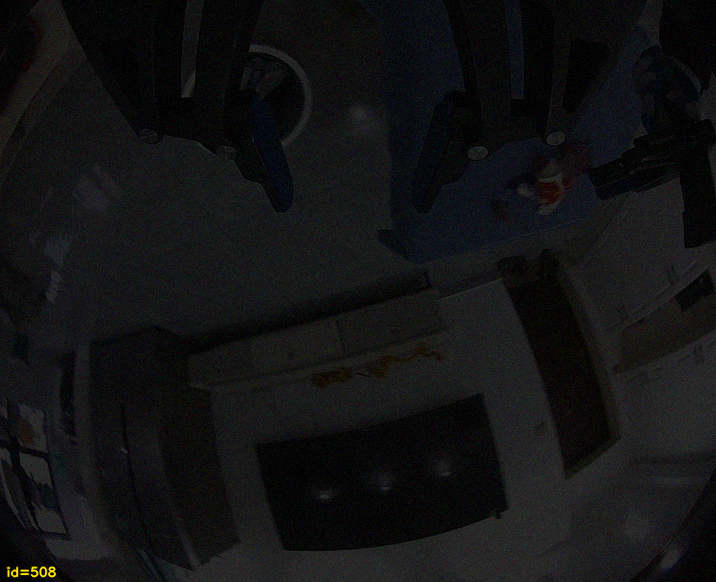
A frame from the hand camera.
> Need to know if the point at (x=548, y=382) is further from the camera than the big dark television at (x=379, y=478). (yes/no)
yes
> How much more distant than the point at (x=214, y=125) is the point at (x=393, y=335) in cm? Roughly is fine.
Depth-wise, the point at (x=393, y=335) exceeds the point at (x=214, y=125) by 150 centimetres.
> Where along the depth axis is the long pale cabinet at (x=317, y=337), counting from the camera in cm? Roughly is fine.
In this image, the depth of the long pale cabinet at (x=317, y=337) is roughly 165 centimetres.
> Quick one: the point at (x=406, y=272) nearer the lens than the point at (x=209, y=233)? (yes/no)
no
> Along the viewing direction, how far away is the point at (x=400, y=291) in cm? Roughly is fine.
From the viewpoint of this photo, the point at (x=400, y=291) is 187 centimetres away.
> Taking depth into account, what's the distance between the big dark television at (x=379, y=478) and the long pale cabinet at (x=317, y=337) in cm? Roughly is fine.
The segment joining the big dark television at (x=379, y=478) and the long pale cabinet at (x=317, y=337) has a length of 99 centimetres.
